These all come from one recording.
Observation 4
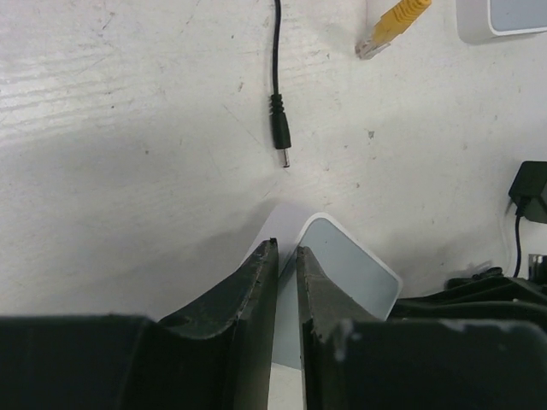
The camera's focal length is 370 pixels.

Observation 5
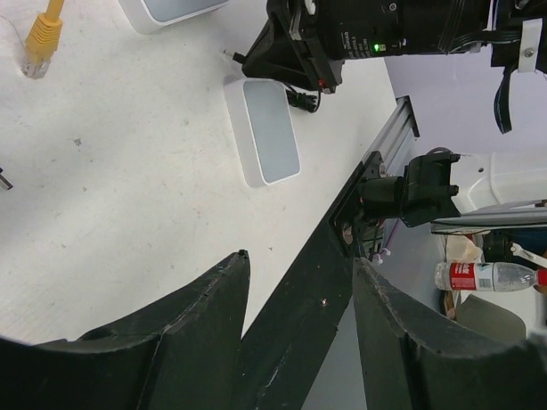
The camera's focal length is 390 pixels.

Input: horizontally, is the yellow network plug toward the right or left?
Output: Left
